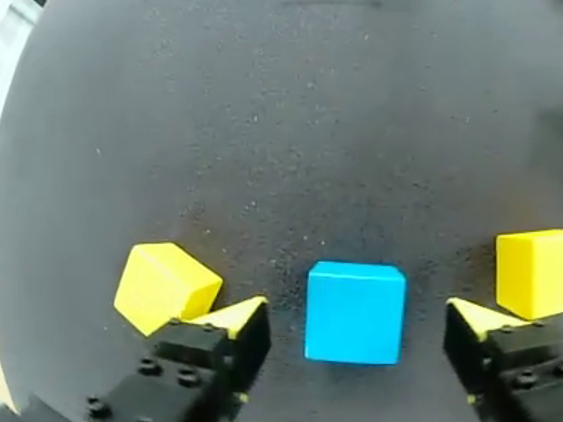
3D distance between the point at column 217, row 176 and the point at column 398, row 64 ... 3.7 in
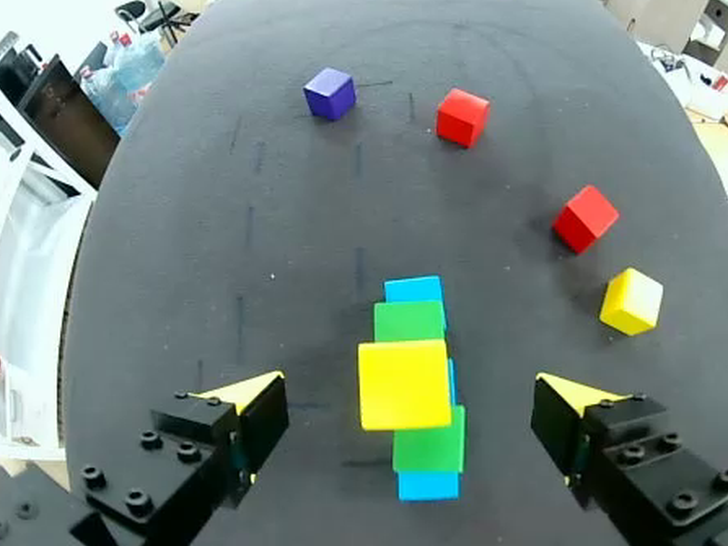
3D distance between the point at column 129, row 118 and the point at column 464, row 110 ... 76.4 in
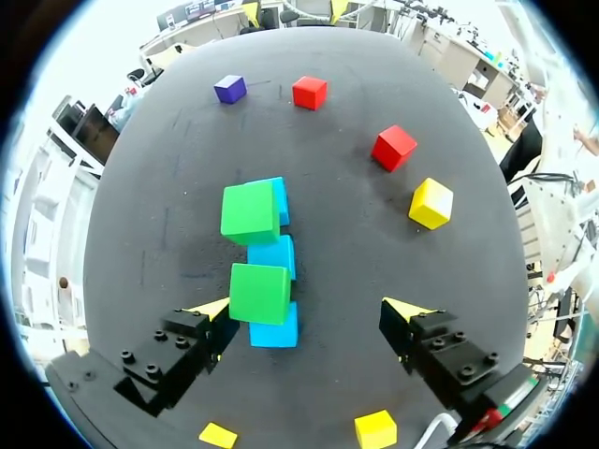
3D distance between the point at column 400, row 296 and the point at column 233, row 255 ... 5.7 in
